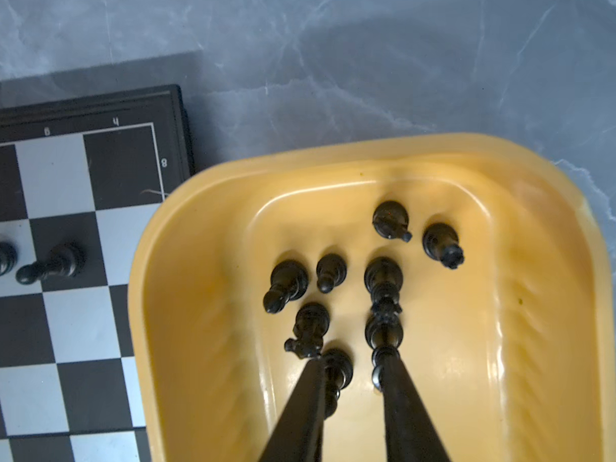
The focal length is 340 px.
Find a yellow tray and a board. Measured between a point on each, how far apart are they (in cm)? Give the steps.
Yellow tray: at (507, 348), depth ≈ 17.3 cm
Board: at (12, 398), depth ≈ 17.9 cm
Difference in the image plane ≈ 25.9 cm
Depth difference = 17.9 - 17.3 = 0.6 cm
Distance = √(difference in the image plane² + depth difference²) = √(25.9² + 0.6²) = 25.9 cm
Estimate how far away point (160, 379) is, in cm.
12.6
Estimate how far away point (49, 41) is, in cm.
18.1
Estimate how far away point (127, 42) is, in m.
0.178
